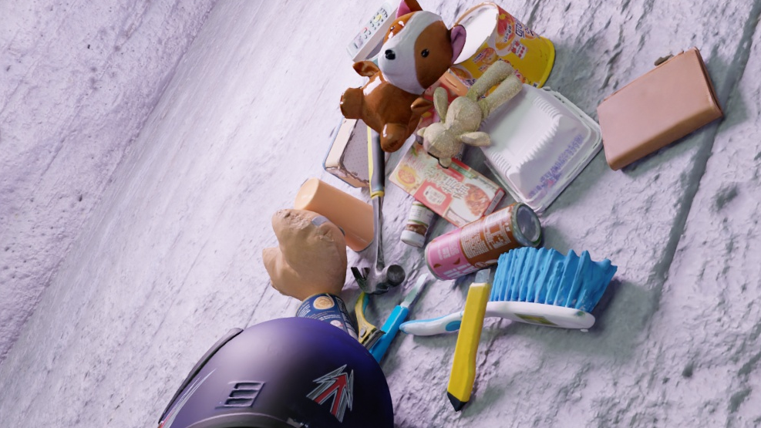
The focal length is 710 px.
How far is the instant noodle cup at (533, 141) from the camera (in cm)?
89.7
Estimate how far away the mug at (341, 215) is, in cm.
109.5
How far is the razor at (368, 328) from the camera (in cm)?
97.5
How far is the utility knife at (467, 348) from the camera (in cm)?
77.8
